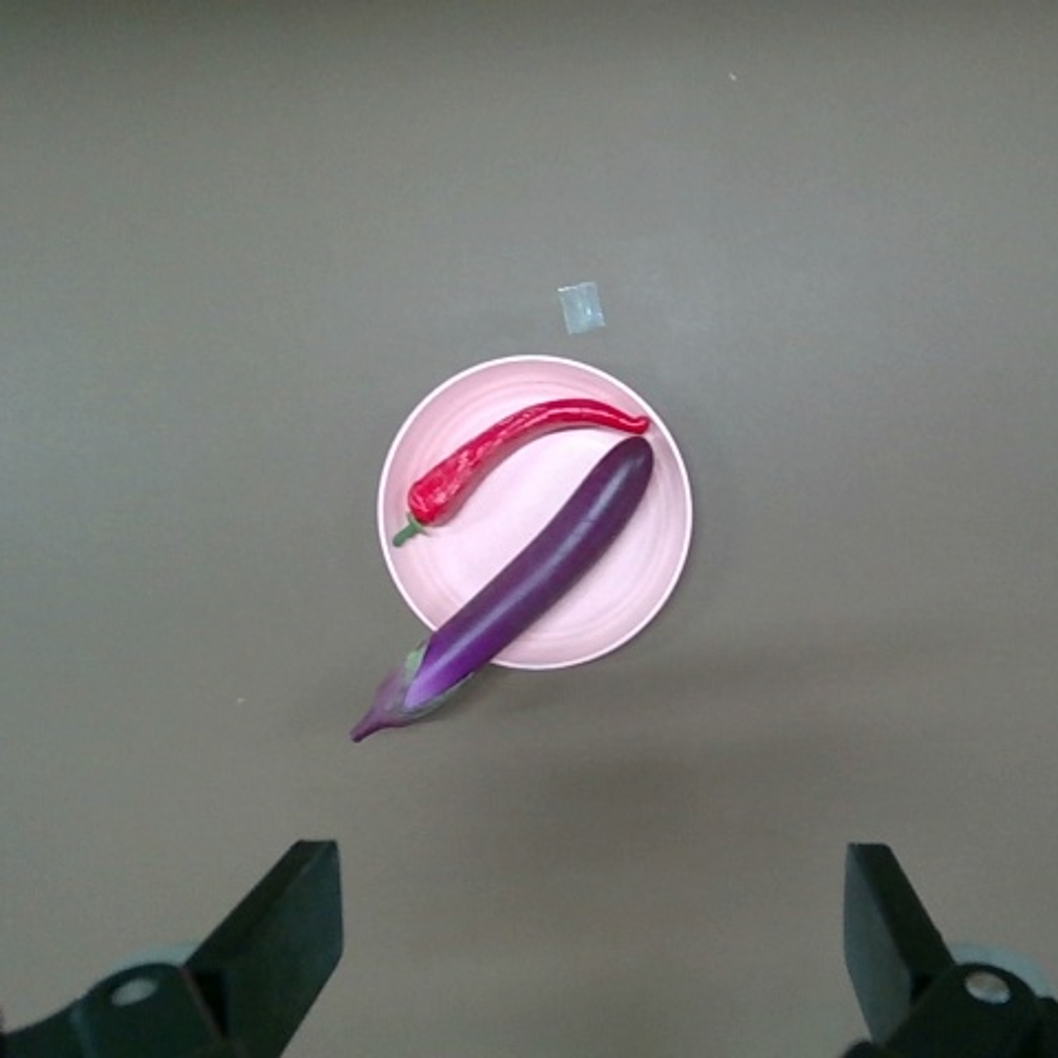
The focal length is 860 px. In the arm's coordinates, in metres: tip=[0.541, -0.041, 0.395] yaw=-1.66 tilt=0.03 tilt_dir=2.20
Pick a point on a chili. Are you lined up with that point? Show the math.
Chili: pixel (446, 486)
Spot straight below the gripper: (649, 570)
Offset right in the image: about -0.127 m
Offset up in the image: about 0.057 m
Image right, in the arm's axes = (cos(yaw), sin(yaw)) = (cos(-1.66), sin(-1.66)) = (-0.089, -0.996)
Image up, in the arm's axes = (-sin(yaw), cos(yaw)) = (0.996, -0.089)
Move = offset right * image right + offset up * image up = -0.127 * (-0.089, -0.996) + 0.057 * (0.996, -0.089) = (0.068, 0.121) m
Goal = tip + move = (0.541, -0.041) + (0.068, 0.121) = (0.609, 0.080) m
Distance to move = sqrt(0.068^2 + 0.121^2) = 0.139 m
Lined up (within 0.02 m)? 0.139 >= 0.02, so no
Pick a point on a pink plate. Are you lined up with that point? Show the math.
Pink plate: pixel (450, 560)
Spot straight below the gripper: (649, 570)
Offset right in the image: about -0.131 m
Offset up in the image: about 0.007 m
Image right, in the arm's axes = (cos(yaw), sin(yaw)) = (cos(-1.66), sin(-1.66)) = (-0.089, -0.996)
Image up, in the arm's axes = (-sin(yaw), cos(yaw)) = (0.996, -0.089)
Move = offset right * image right + offset up * image up = -0.131 * (-0.089, -0.996) + 0.007 * (0.996, -0.089) = (0.019, 0.130) m
Goal = tip + move = (0.541, -0.041) + (0.019, 0.130) = (0.560, 0.089) m
Distance to move = sqrt(0.019^2 + 0.130^2) = 0.131 m
Lined up (within 0.02 m)? 0.131 >= 0.02, so no
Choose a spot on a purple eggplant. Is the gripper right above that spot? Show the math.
Purple eggplant: pixel (596, 512)
Spot straight below the gripper: (649, 570)
Offset right in the image: about -0.032 m
Offset up in the image: about 0.039 m
Image right, in the arm's axes = (cos(yaw), sin(yaw)) = (cos(-1.66), sin(-1.66)) = (-0.089, -0.996)
Image up, in the arm's axes = (-sin(yaw), cos(yaw)) = (0.996, -0.089)
Move = offset right * image right + offset up * image up = -0.032 * (-0.089, -0.996) + 0.039 * (0.996, -0.089) = (0.042, 0.028) m
Goal = tip + move = (0.541, -0.041) + (0.042, 0.028) = (0.583, -0.013) m
Distance to move = sqrt(0.042^2 + 0.028^2) = 0.050 m
Lined up (within 0.02 m)? 0.050 >= 0.02, so no
